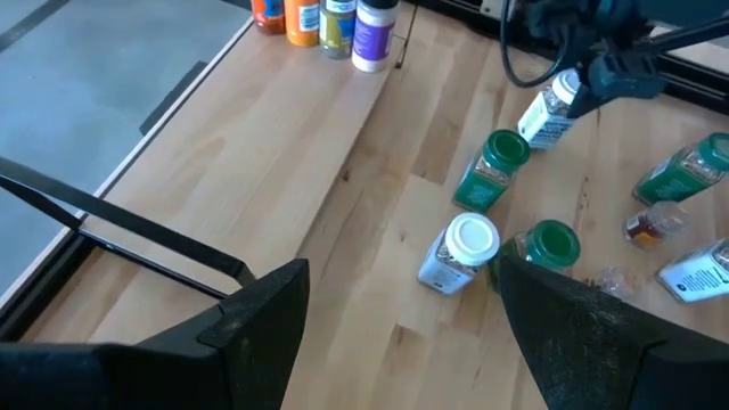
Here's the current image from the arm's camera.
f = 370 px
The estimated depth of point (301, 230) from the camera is 36.6 cm.
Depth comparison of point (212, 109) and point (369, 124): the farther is point (369, 124).
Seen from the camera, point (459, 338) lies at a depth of 38.1 cm.
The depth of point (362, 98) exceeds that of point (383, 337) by 8.0 cm.
